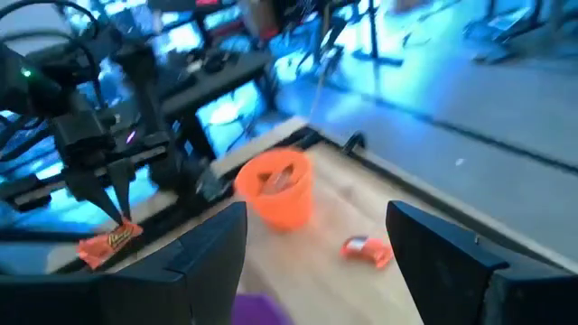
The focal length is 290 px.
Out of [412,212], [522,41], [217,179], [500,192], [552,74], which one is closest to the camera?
[412,212]

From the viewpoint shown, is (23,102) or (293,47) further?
(293,47)

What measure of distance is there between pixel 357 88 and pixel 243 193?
8.745 ft

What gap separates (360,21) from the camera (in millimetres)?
3825

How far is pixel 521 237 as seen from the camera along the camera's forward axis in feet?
1.506

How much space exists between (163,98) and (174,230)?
1.571 ft

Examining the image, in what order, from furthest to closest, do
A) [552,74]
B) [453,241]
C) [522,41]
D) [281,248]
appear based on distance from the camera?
[522,41] > [552,74] > [281,248] > [453,241]

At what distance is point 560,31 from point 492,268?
4.015m

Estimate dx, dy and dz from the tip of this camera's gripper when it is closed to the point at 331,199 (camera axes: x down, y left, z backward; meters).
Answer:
(0.057, -0.067, -0.529)

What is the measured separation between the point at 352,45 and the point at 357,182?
3.614 meters

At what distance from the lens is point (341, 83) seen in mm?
3160

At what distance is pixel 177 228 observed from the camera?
0.680m

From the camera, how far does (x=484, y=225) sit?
487mm

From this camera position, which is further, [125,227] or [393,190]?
[393,190]

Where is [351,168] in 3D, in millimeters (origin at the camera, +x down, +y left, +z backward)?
(10, -132, -700)

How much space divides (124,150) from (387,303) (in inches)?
17.13

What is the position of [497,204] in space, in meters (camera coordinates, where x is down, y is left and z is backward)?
(0.212, -1.052, -1.527)

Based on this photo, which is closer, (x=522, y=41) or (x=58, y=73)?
(x=58, y=73)

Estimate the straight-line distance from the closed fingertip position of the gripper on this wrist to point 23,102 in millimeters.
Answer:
377

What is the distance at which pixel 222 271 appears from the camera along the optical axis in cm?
7.8

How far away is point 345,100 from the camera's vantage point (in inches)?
111.79

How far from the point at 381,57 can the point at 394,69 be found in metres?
0.350

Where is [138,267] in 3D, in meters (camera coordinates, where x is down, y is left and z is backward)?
(0.022, 0.033, -0.061)

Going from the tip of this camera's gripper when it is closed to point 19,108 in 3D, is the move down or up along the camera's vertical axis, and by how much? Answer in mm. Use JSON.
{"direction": "up", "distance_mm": 79}

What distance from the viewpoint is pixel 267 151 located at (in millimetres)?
845

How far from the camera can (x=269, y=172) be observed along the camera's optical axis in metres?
0.645

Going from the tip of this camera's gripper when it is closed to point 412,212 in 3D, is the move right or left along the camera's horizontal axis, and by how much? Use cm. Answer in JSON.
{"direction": "right", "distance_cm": 2.7}
